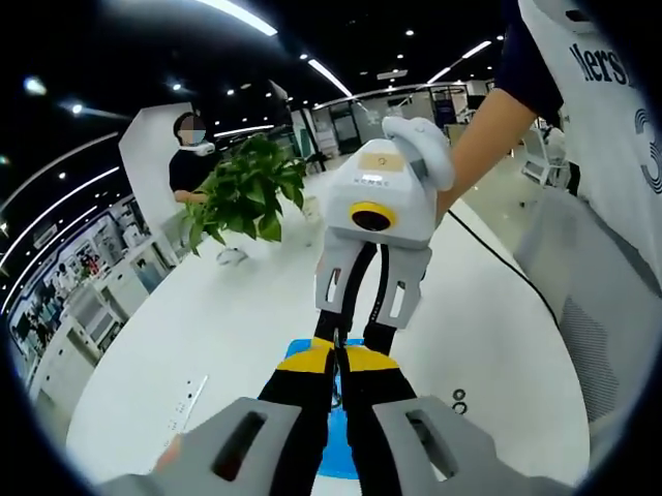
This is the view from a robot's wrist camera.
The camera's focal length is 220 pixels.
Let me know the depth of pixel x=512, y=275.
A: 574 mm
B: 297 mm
B
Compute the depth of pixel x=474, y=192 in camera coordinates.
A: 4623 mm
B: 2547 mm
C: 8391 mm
B
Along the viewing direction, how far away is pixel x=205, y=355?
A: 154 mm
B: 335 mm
B
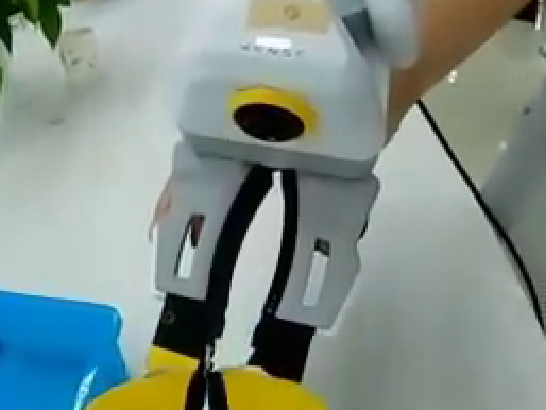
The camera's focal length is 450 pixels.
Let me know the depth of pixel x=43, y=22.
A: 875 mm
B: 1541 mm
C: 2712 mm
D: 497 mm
D
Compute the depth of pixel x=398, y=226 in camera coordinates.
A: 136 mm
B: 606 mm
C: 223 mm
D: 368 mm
D
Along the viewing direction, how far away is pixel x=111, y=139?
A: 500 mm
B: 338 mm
A
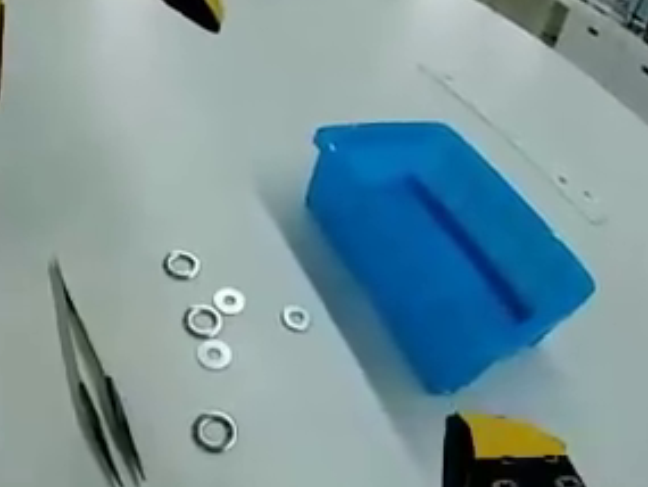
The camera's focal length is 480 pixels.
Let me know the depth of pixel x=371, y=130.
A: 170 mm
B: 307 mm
B
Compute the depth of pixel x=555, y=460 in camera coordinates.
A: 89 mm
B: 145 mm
A
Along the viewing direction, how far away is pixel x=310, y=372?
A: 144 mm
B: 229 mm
B
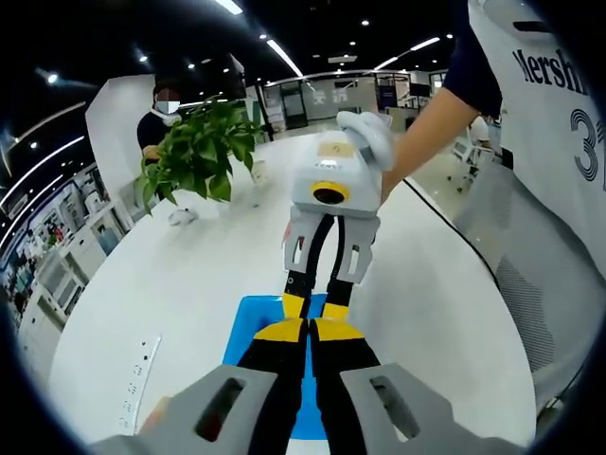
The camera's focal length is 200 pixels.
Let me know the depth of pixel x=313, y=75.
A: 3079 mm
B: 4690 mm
B
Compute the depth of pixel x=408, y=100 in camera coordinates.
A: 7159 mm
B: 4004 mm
B
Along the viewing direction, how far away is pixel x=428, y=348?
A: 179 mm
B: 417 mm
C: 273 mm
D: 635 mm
A
